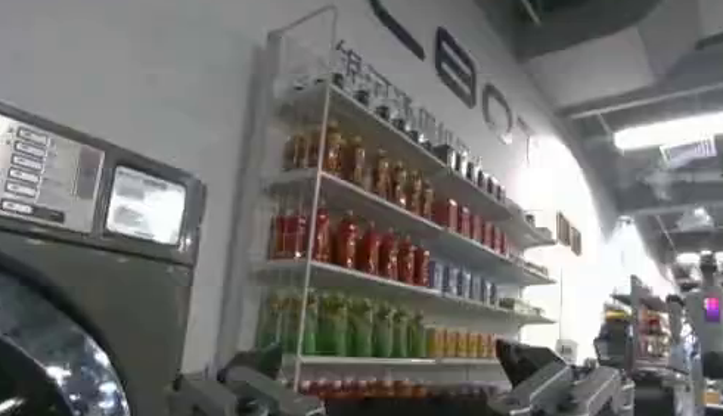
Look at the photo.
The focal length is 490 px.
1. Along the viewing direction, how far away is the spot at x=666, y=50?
In this image, the depth of the spot at x=666, y=50 is roughly 4.05 m.
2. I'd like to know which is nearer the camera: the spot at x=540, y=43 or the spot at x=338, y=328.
The nearer to the camera, of the spot at x=540, y=43 and the spot at x=338, y=328, is the spot at x=338, y=328.
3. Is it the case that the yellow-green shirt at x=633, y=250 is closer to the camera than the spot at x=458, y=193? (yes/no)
I don't see a yellow-green shirt.
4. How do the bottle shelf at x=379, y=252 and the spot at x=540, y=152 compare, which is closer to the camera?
In the comparison between the bottle shelf at x=379, y=252 and the spot at x=540, y=152, the closer to the camera is the bottle shelf at x=379, y=252.
